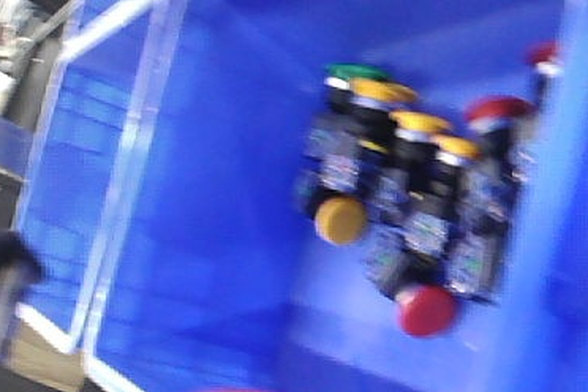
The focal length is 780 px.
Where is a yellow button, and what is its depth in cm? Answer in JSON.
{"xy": [340, 220], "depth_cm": 58.9}
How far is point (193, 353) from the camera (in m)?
0.629
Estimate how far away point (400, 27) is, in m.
0.578
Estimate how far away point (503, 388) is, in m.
0.230
